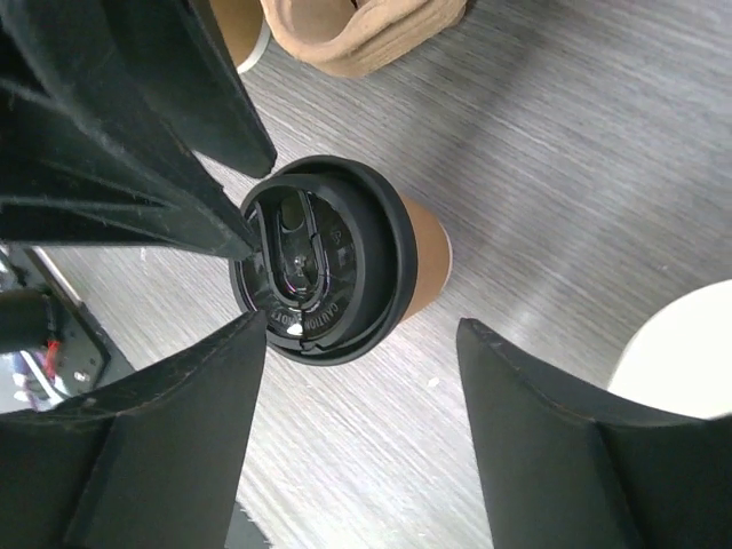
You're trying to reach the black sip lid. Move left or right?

Left.

